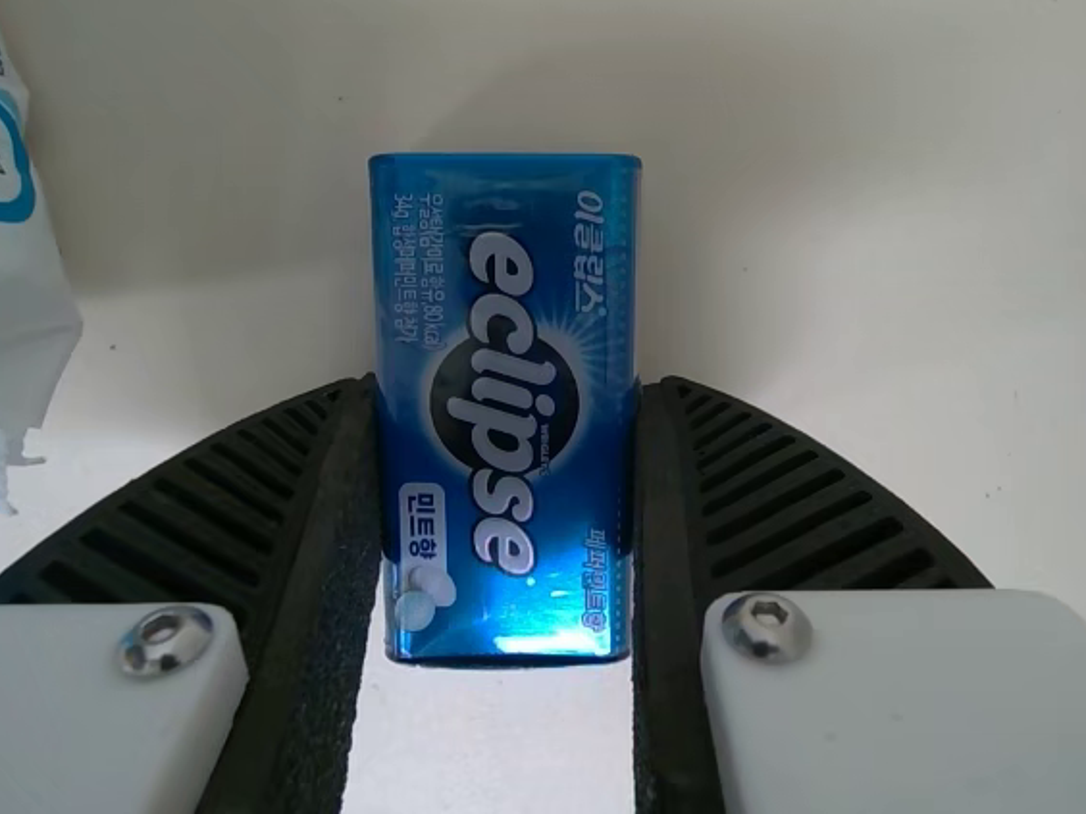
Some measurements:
Measured end to end, the blue box seen at (x=501, y=251) is approximately 7.0 centimeters.
The blue box seen at (x=501, y=251) measures 3.5 centimeters across.
As far as I can tell, the blue box seen at (x=501, y=251) is 9.9 centimeters from the camera.
